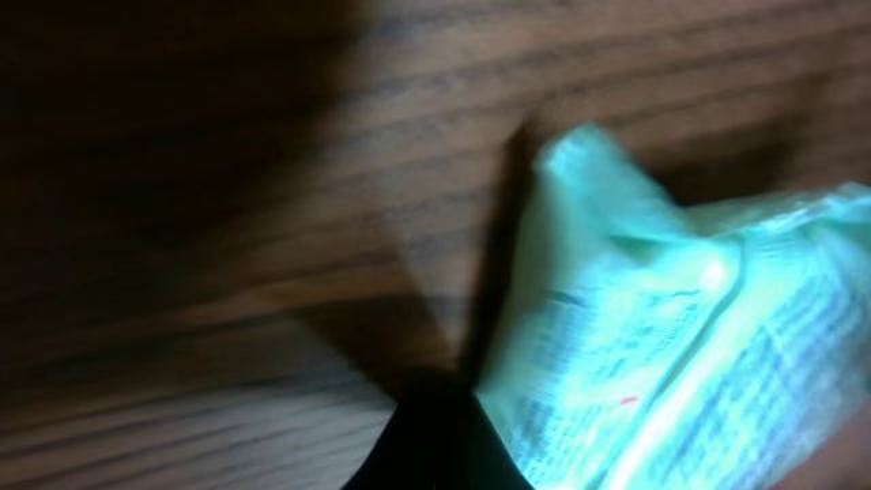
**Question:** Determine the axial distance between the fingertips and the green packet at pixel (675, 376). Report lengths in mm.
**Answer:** about 8 mm

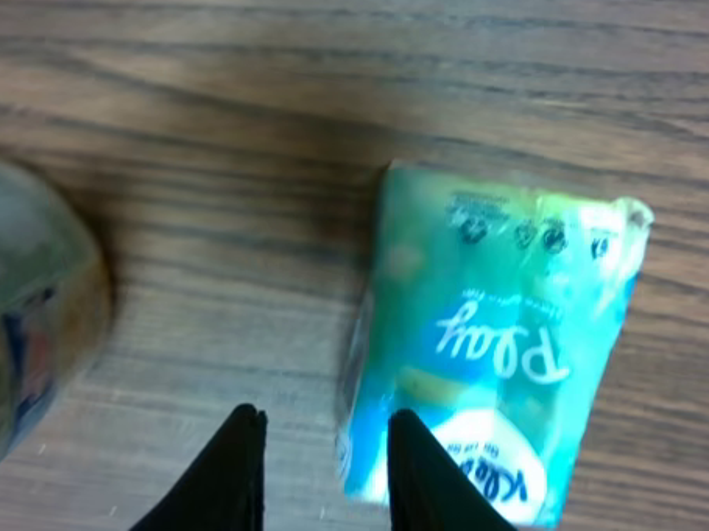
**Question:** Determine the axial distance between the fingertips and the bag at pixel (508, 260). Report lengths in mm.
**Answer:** about 13 mm

